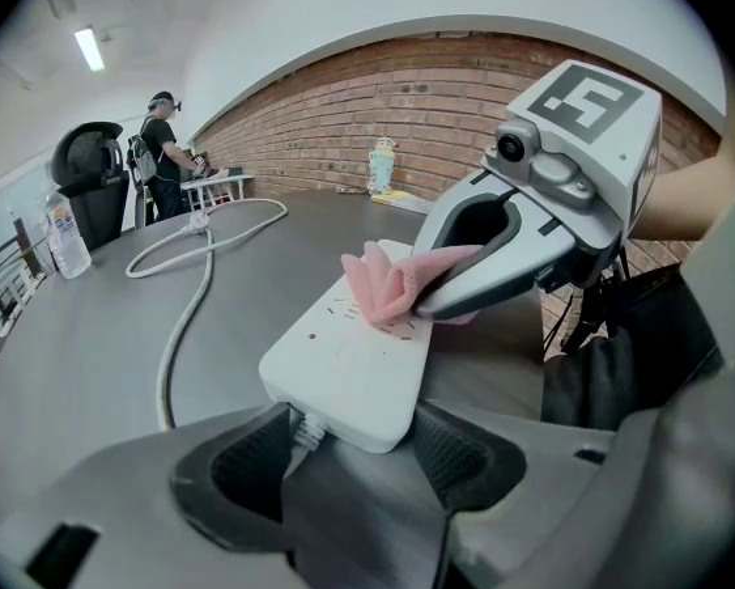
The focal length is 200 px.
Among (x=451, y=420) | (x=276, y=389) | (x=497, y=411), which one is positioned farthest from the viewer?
(x=497, y=411)

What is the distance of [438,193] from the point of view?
2.349ft

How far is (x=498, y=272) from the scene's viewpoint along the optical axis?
10.0cm

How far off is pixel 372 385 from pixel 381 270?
8.3cm

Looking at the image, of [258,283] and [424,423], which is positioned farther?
[258,283]

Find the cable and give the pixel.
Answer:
(178,333)

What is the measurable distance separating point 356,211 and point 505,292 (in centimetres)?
46.6

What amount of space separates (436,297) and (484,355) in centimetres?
8.9

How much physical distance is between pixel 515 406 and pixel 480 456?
0.376ft

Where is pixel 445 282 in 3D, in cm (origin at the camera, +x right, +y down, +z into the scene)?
(4.7, -0.8, 11.7)

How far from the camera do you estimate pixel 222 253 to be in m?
0.248

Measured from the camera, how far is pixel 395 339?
0.122 meters

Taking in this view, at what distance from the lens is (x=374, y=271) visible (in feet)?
0.488

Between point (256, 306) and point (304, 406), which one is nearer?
point (304, 406)

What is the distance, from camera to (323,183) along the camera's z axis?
1.063 m

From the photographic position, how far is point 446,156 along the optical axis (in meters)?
0.636

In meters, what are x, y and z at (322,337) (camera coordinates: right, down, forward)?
(-0.027, 0.025, 0.114)

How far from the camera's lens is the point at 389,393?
0.092 meters
